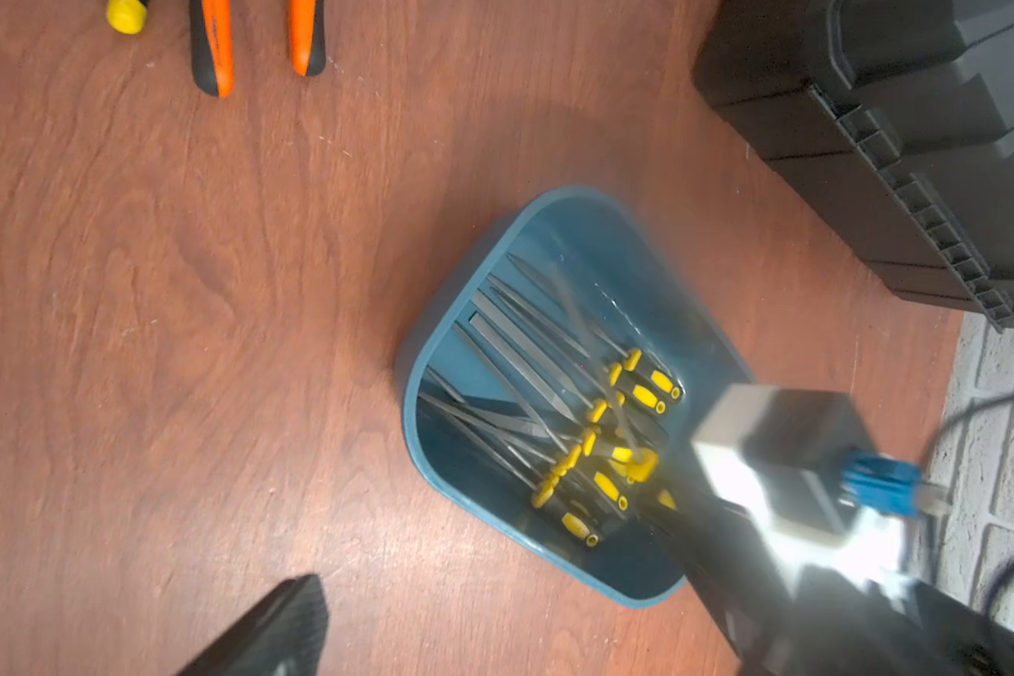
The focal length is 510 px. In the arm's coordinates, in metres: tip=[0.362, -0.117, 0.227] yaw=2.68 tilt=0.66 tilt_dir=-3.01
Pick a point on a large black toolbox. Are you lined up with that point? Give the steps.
Large black toolbox: pixel (875, 68)
Where the gripper would land if lowered vertically: (347, 354)
Error right in the picture ≈ 0.257 m
Error up in the picture ≈ 0.145 m
Picture right, in the arm's axes = (cos(yaw), sin(yaw)) = (cos(2.68), sin(2.68)) = (-0.895, 0.445)
Picture up, in the arm's axes = (-sin(yaw), cos(yaw)) = (-0.445, -0.895)
Move = error right × picture right + error up × picture up = 0.257 × (-0.895, 0.445) + 0.145 × (-0.445, -0.895) = (-0.295, -0.015) m
Goal = tip + move = (0.362, -0.117) + (-0.295, -0.015) = (0.067, -0.132) m
Length of the move = √((-0.295)² + (-0.015)²) = 0.295 m
Lined up (within 0.02 m)? 0.295 ≥ 0.02, so no
